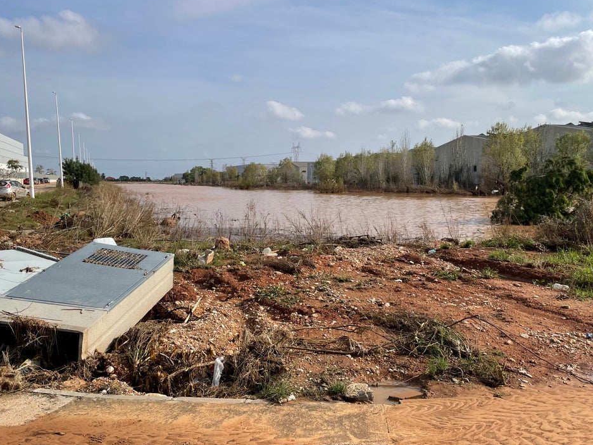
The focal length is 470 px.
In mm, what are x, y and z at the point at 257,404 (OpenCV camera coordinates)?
(-364, 1694, 4384)

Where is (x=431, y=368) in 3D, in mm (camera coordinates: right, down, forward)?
(1532, 1655, 5332)

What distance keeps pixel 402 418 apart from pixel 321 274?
5464mm

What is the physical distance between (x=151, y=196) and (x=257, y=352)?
37.0 meters

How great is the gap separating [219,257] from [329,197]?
44.3 meters

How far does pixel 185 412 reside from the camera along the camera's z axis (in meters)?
4.09

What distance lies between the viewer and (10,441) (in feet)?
11.6

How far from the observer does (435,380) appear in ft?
17.0

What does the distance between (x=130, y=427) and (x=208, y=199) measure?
1787 inches

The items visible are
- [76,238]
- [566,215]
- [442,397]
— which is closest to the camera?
[442,397]

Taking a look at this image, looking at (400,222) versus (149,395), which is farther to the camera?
(400,222)

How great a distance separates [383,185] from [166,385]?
60.3 m

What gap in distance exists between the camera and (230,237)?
16412mm

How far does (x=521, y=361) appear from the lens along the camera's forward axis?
5.71 meters

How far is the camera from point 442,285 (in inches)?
361

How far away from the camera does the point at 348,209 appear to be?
113 feet

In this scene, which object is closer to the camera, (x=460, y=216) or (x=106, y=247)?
(x=106, y=247)

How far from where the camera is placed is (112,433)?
12.0ft

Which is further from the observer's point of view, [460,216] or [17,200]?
[460,216]

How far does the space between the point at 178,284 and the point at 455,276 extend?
5.60m

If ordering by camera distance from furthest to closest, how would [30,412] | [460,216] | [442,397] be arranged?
1. [460,216]
2. [442,397]
3. [30,412]

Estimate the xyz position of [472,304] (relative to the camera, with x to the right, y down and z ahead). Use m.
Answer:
(2.93, 1.37, 7.80)

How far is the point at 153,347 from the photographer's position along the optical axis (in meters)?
5.28
